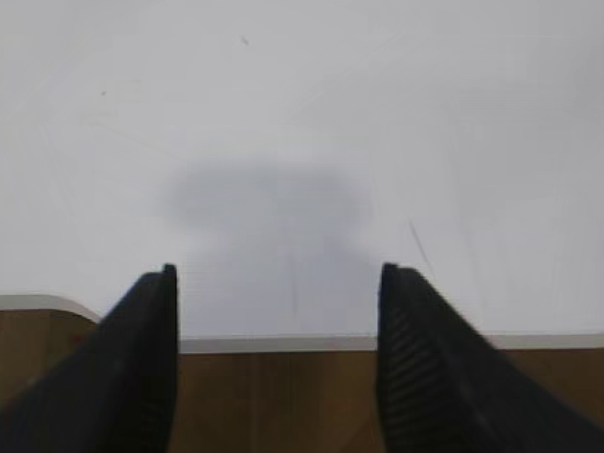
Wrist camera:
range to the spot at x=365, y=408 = 121.3 cm
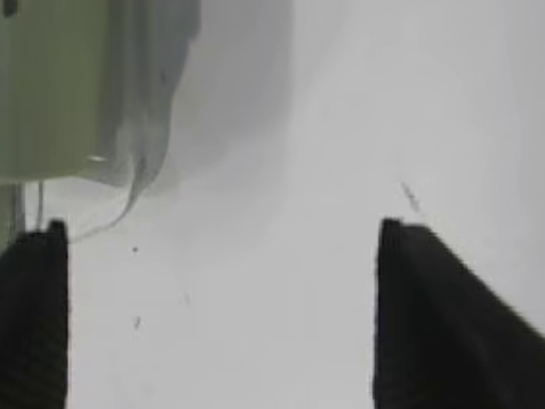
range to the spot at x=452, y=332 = 9.3 cm
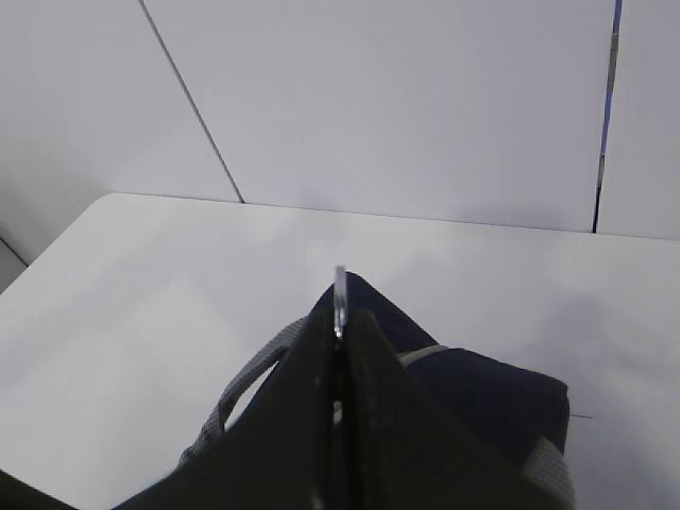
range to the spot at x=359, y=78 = 49.0 cm
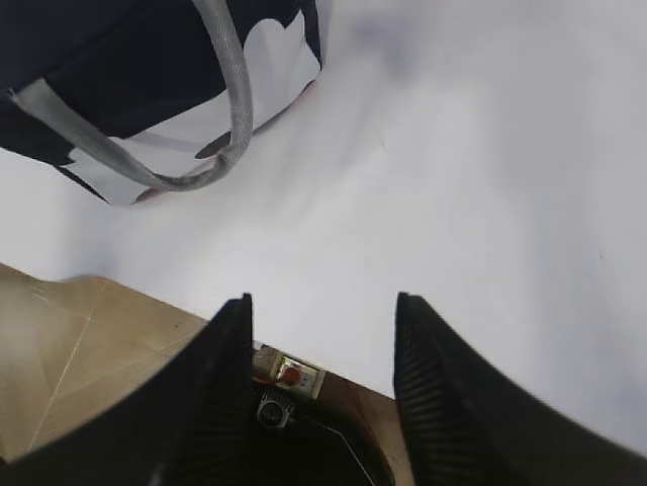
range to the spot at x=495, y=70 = 46.3 cm
